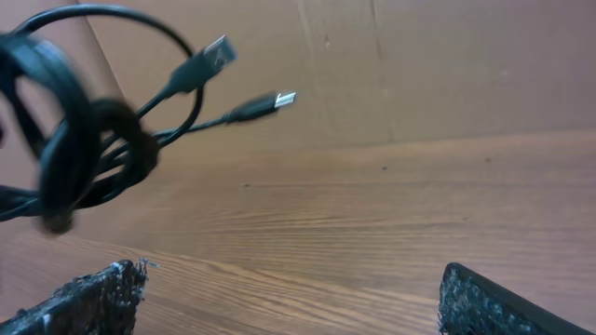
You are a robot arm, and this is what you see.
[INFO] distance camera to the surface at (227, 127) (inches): 32.3
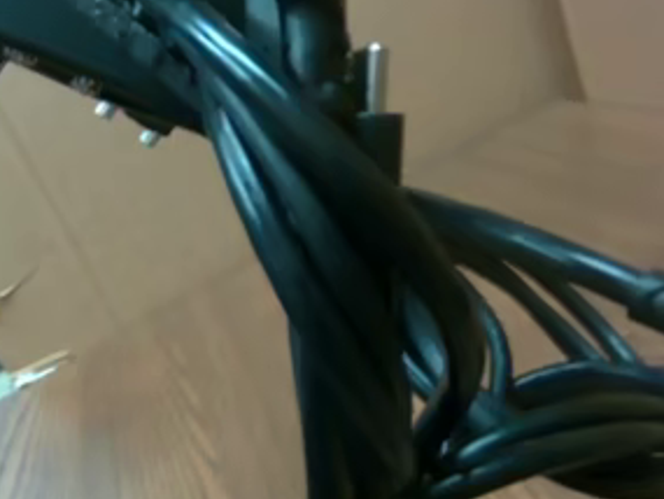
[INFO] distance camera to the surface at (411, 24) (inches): 36.1
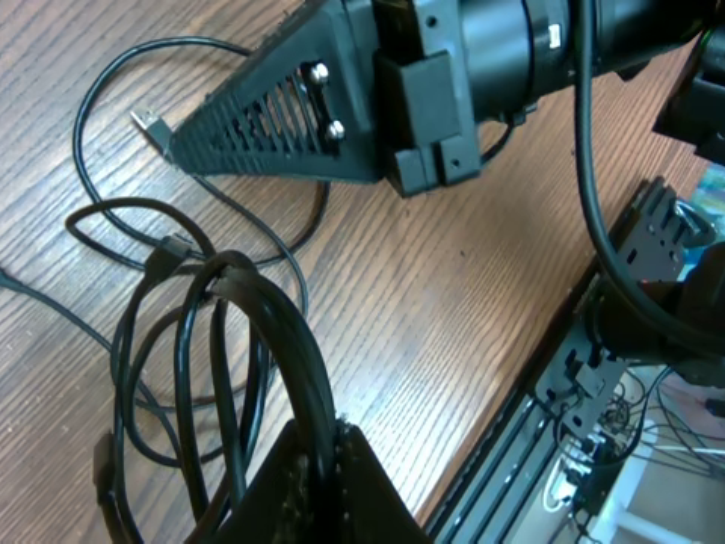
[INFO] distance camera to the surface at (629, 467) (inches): 58.5
